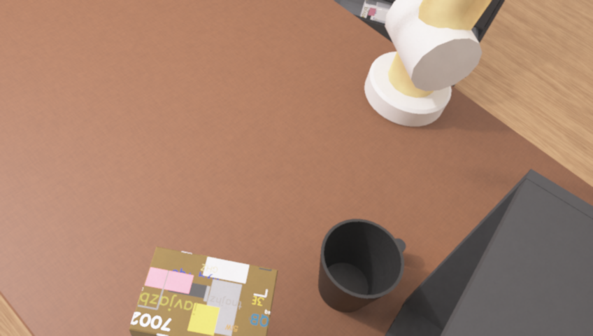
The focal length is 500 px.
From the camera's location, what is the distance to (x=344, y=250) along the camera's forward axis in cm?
54.3

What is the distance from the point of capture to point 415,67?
603 mm

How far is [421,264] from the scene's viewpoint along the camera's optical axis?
0.580 meters

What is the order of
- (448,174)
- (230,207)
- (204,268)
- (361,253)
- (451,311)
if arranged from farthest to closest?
(448,174), (230,207), (361,253), (451,311), (204,268)

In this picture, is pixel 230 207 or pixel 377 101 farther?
pixel 377 101

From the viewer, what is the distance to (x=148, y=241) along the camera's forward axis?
1.785 ft

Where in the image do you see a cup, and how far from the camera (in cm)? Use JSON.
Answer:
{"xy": [358, 264], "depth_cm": 55.7}

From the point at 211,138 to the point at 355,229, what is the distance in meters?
0.227

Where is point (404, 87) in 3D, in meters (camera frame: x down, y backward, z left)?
(-0.107, -0.673, -0.144)

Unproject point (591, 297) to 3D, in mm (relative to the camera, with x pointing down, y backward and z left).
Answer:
(75, -294, -172)

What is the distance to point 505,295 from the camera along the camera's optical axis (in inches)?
11.25

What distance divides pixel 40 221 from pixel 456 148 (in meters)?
0.522

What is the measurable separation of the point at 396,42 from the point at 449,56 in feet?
0.238

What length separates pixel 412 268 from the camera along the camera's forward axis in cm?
57.5

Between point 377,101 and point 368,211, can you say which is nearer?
point 368,211

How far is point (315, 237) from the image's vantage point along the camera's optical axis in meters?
0.578

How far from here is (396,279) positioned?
478mm

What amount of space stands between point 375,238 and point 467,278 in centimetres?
10.4
